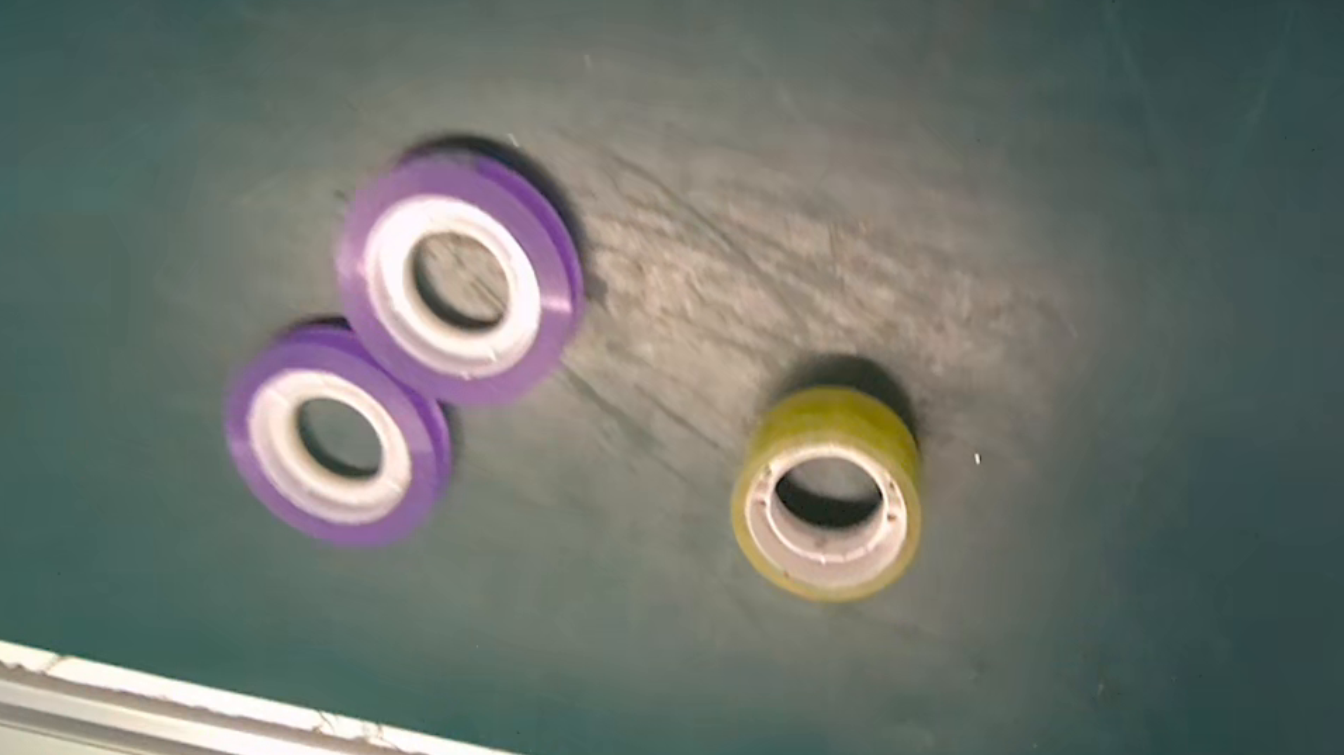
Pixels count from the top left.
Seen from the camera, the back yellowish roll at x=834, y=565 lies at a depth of 22.3 centimetres.
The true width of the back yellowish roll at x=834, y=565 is 4.1 centimetres.
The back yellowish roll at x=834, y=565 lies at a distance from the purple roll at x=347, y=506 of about 12.3 centimetres.
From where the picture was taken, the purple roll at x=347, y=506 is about 23.9 centimetres away.
